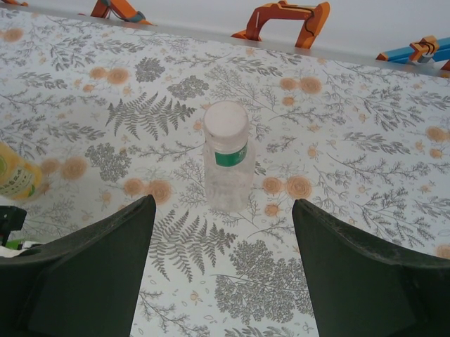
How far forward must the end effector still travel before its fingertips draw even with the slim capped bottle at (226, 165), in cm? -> 9.7 cm.
